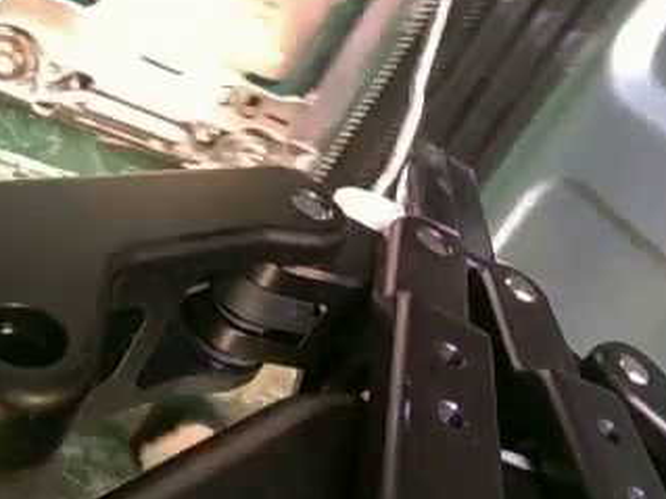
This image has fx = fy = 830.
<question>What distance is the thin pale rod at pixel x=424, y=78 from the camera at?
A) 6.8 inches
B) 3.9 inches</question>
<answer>A) 6.8 inches</answer>
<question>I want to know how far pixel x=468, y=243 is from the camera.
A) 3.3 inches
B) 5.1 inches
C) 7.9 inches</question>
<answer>B) 5.1 inches</answer>
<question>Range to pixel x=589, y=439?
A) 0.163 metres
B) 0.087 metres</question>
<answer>B) 0.087 metres</answer>
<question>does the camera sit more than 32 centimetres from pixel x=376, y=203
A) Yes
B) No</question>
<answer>B) No</answer>
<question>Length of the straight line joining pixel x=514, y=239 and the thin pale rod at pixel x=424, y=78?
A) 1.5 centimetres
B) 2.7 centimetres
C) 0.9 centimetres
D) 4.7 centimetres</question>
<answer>D) 4.7 centimetres</answer>
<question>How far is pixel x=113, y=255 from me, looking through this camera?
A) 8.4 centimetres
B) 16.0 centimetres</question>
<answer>A) 8.4 centimetres</answer>
